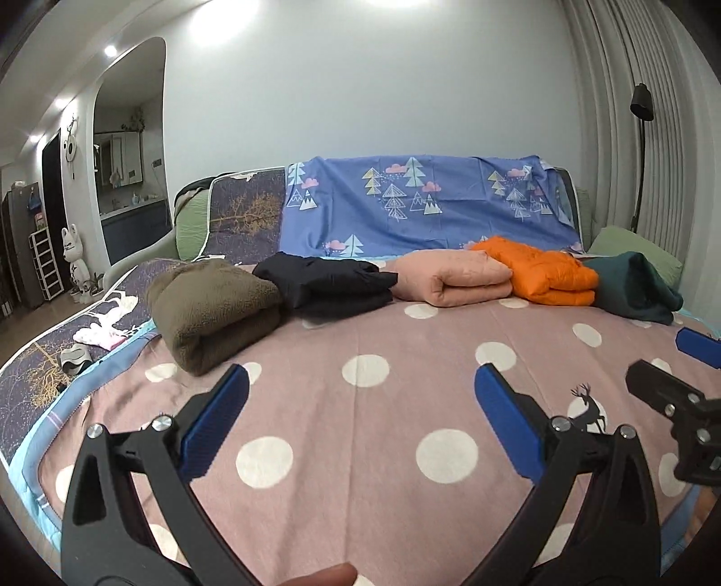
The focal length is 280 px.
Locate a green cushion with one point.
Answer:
(637, 242)

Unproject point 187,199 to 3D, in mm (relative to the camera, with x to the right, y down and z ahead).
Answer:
(-1014, -509, 1332)

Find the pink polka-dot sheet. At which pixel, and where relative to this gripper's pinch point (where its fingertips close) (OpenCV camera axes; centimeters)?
(361, 419), offset (0.0, 12.7, 18.0)

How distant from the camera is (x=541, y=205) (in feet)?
3.60

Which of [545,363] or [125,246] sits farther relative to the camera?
[125,246]

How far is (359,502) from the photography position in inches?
8.15

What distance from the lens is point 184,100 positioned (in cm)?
126.5

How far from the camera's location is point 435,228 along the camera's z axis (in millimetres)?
1167

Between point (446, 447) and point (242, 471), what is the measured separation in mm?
229

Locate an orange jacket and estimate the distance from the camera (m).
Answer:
(541, 271), 0.493 m

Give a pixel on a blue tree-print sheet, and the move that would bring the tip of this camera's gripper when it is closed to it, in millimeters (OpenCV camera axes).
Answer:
[414,197], offset (240, -431, 1053)

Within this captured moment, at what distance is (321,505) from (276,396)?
0.18 metres

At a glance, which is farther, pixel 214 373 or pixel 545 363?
pixel 214 373

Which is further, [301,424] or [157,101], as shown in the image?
[157,101]

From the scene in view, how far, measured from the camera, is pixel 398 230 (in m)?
1.18

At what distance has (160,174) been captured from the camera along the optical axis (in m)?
2.72

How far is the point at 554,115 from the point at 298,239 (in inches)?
63.67

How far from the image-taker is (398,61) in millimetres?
1109

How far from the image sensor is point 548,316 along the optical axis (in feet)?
1.51

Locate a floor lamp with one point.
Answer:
[641, 135]

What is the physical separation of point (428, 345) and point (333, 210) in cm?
93.3

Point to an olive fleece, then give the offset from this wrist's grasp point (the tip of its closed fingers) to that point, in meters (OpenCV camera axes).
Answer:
(212,311), offset (-0.269, 0.010, 0.322)

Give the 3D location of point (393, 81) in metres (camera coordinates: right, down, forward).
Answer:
(0.170, -1.067, 1.155)
